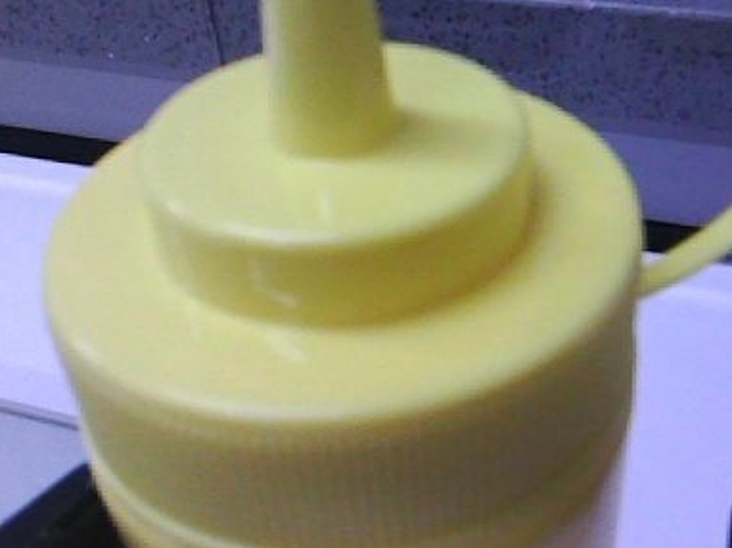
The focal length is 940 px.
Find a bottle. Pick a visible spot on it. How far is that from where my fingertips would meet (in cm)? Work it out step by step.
Where the fingertips would meet: at (453, 528), depth ≈ 11.7 cm
Bottle: at (343, 290), depth ≈ 7.3 cm
Forward = object depth - fingertip depth = 7.3 - 11.7 = -4.4 cm
Right of the fingertips ≈ -1.0 cm
Down from the fingertips ≈ -3.0 cm
Distance = √(forward² + right² + down²) = √((-4.4)² + (-1.0)² + (-3.0)²) = 5.4 cm
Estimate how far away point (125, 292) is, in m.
0.084
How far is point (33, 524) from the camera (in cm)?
9.4
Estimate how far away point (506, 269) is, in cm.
7.8
